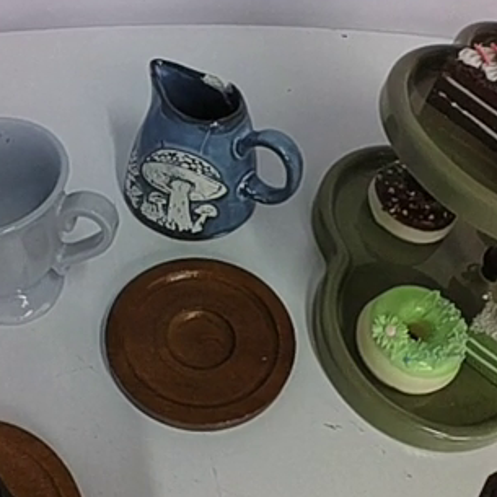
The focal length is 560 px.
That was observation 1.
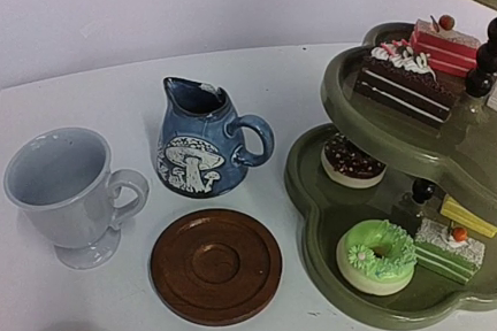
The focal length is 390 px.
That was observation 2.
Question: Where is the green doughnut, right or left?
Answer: right

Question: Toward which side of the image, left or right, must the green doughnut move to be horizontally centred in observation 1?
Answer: left

